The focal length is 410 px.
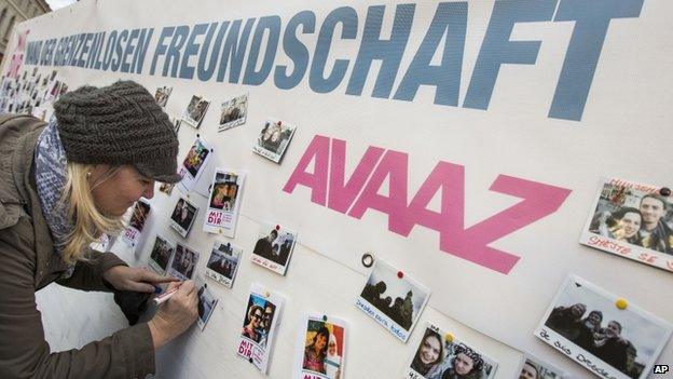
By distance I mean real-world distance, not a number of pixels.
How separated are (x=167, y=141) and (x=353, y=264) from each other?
0.46 m

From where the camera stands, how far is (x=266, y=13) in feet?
3.68

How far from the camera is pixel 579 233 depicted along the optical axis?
569mm

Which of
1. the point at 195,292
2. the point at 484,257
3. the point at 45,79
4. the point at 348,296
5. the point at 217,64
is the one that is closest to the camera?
the point at 484,257

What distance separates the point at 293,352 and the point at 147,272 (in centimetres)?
51

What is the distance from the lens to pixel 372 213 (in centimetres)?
78

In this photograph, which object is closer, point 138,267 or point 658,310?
point 658,310

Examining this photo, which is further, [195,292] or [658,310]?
[195,292]

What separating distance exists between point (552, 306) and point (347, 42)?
0.65m

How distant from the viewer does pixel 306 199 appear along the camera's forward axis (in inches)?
35.1

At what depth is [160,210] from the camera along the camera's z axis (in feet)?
4.23

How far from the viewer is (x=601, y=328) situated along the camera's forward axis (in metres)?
0.54

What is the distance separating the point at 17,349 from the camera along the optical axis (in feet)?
2.41

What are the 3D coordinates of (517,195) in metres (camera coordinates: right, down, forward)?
(0.28, 0.01, 0.63)

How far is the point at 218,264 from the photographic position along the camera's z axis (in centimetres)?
103

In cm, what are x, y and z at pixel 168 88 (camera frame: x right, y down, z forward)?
(-59, -36, 144)

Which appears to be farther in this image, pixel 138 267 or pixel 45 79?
pixel 45 79

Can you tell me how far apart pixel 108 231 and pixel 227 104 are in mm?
469

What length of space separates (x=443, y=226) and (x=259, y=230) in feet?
1.52

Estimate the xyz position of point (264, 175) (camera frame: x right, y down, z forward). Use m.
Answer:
(-0.18, -0.03, 0.99)

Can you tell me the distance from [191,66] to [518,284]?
1196 millimetres

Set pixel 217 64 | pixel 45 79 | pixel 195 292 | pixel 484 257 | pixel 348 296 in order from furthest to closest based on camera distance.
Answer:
pixel 45 79 > pixel 217 64 > pixel 195 292 > pixel 348 296 > pixel 484 257

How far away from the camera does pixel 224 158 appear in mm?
1114
